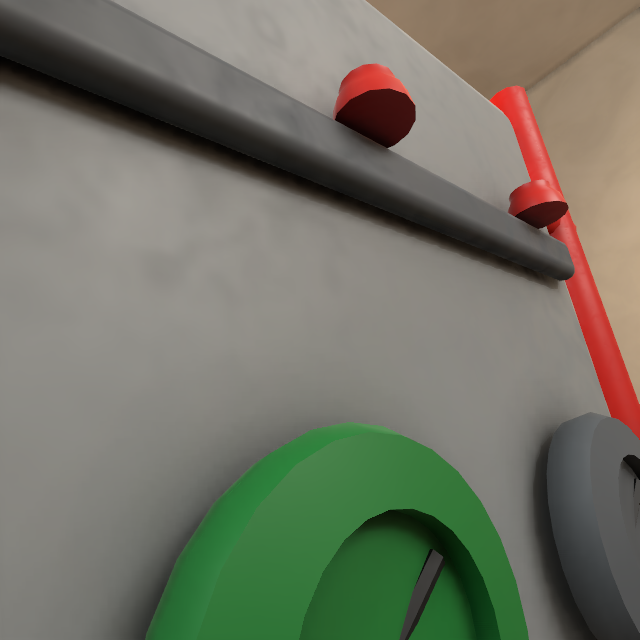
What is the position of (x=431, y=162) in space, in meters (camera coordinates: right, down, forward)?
(0.086, -0.122, 0.328)

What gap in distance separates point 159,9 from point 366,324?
0.180 metres

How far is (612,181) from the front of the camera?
2.386 meters

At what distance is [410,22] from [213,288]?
273.2 cm

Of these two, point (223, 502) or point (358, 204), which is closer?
point (223, 502)

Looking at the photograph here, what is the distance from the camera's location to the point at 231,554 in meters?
0.105

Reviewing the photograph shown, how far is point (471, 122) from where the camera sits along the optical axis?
1.355ft

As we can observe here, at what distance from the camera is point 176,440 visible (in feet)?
0.459

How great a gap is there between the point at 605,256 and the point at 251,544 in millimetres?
2808

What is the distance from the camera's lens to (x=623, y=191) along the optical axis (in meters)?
2.338

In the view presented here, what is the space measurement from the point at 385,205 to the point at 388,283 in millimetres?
47

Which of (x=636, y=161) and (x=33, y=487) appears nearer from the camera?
(x=33, y=487)

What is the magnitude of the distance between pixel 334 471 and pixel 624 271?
2.728 metres

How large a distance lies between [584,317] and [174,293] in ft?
2.744

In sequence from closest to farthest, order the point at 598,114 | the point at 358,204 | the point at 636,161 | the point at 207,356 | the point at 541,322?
the point at 207,356
the point at 358,204
the point at 541,322
the point at 636,161
the point at 598,114

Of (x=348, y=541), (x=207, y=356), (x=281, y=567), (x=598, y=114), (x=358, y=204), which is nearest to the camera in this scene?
(x=281, y=567)

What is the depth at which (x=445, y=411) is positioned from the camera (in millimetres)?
235

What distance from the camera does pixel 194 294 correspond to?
162mm

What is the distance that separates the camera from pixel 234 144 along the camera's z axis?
0.621 ft

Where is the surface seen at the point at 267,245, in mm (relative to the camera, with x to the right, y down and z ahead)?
(-24, -34, 194)

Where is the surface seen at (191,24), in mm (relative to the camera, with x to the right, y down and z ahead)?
(-64, -147, 211)

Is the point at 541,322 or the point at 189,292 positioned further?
the point at 541,322

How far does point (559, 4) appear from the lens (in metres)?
2.314
